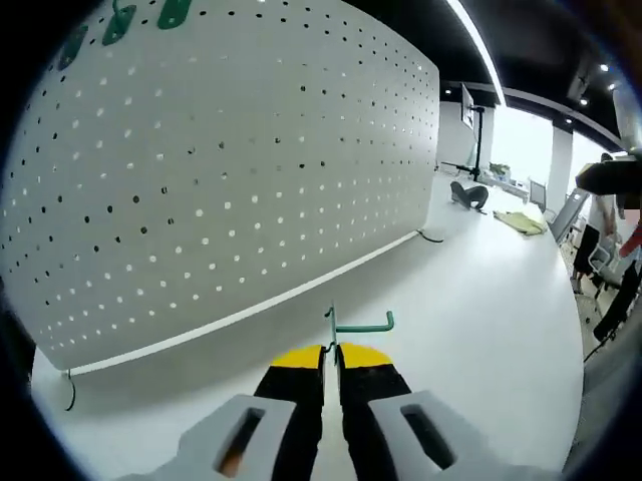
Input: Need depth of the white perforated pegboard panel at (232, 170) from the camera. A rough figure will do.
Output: Roughly 16 cm.
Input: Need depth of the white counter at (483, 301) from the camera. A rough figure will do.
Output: Roughly 24 cm.
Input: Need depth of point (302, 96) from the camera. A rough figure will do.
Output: Roughly 16 cm.
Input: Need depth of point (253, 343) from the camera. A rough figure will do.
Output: Roughly 19 cm.
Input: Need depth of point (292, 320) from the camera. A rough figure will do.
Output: Roughly 22 cm.
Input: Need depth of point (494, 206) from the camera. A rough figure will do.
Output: Roughly 73 cm.
